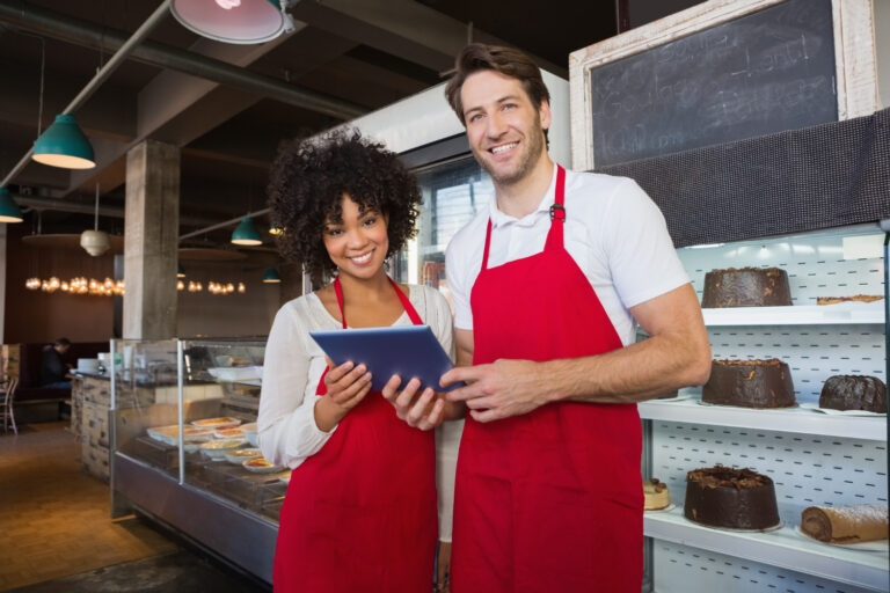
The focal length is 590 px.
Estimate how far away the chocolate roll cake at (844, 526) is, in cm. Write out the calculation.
Edge pixels: (800, 526), (888, 524)
Actual size ≈ 26.8 cm
Apparent size = √((888 - 800)² + (526 - 524)²) = 88 px
Depth = focal length × actual size / apparent size = 590 × 26.8 / 88 = 179.7 cm
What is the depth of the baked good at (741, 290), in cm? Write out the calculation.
Edge pixels: (703, 288), (790, 285)
Actual size ≈ 31.0 cm
Apparent size = √((790 - 703)² + (288 - 285)²) = 87 px
Depth = focal length × actual size / apparent size = 590 × 31.0 / 87 = 210.2 cm
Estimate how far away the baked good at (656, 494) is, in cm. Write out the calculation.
Edge pixels: (656, 478), (656, 510)
Actual size ≈ 12.3 cm
Apparent size = 510 - 478 = 32 px
Depth = focal length × actual size / apparent size = 590 × 12.3 / 32 = 226.8 cm
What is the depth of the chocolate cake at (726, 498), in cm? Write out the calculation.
Edge pixels: (685, 493), (777, 502)
Actual size ≈ 31.7 cm
Apparent size = √((777 - 685)² + (502 - 493)²) = 92 px
Depth = focal length × actual size / apparent size = 590 × 31.7 / 92 = 203.3 cm
